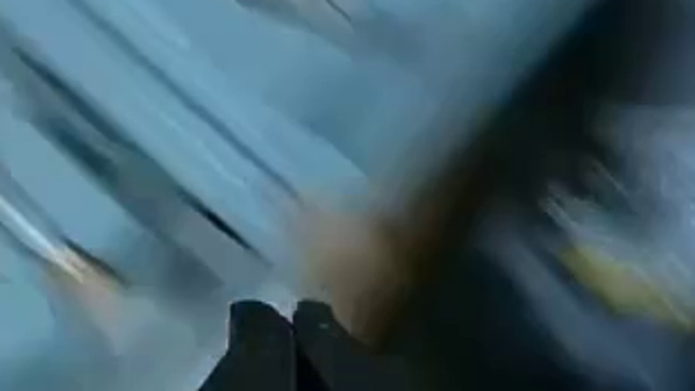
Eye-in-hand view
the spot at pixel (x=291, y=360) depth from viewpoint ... 8.4 cm
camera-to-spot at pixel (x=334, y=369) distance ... 8.2 cm
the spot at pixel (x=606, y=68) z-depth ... 16.4 cm
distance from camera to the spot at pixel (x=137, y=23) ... 16.9 cm
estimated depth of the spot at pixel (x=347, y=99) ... 16.7 cm
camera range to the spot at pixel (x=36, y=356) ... 17.1 cm
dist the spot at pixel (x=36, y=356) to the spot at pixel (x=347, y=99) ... 9.9 cm
